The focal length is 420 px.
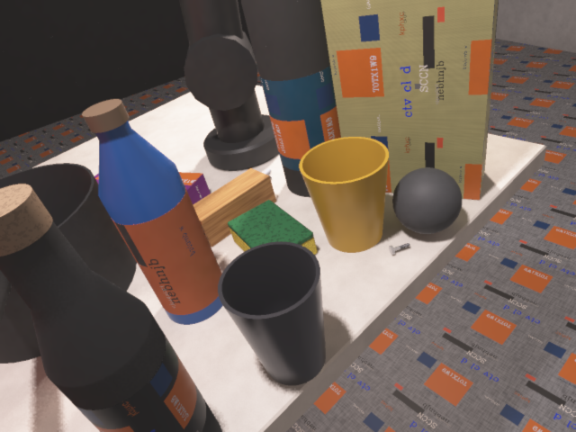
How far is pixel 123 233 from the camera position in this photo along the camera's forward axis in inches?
13.86

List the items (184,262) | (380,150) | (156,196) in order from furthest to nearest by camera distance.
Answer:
(380,150) > (184,262) > (156,196)

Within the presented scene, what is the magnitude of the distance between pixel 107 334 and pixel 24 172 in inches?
15.46

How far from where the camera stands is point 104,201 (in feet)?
1.097

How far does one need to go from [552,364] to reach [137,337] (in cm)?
112.1

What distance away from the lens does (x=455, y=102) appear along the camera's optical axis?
414 mm

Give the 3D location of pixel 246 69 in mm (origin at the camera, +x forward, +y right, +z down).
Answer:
(560, -56, -194)

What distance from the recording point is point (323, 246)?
465 mm

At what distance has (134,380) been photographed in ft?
0.739

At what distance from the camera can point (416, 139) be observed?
45.6 cm

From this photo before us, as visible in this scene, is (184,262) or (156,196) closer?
(156,196)

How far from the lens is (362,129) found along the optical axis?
0.476 meters

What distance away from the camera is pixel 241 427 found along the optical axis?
321mm

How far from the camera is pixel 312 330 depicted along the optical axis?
30.4 cm

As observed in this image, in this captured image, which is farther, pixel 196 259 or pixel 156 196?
pixel 196 259

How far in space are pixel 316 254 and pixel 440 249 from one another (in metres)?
0.127

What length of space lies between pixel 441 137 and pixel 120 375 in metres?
0.373

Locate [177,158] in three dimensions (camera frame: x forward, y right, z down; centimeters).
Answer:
(71.6, -18.7, -9.7)

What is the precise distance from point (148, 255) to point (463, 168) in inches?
13.08

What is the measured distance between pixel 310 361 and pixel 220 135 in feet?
1.361

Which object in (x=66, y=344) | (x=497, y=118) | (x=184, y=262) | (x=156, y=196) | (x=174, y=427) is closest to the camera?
(x=66, y=344)

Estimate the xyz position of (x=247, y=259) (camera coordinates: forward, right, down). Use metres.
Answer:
(0.330, -0.032, 0.034)

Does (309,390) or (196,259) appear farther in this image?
(196,259)
